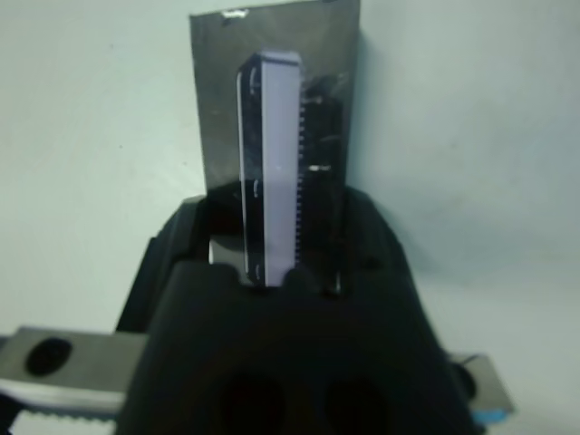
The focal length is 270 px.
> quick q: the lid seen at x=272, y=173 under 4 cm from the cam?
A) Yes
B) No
B) No
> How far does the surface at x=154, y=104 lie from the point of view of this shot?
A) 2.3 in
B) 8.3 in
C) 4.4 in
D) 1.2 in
C) 4.4 in
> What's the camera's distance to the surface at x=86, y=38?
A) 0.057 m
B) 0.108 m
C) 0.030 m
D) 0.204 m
B) 0.108 m
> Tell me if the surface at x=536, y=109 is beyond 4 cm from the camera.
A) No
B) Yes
B) Yes
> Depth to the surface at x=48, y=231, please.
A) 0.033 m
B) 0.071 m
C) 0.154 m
C) 0.154 m
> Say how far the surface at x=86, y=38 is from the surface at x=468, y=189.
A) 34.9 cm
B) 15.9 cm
B) 15.9 cm
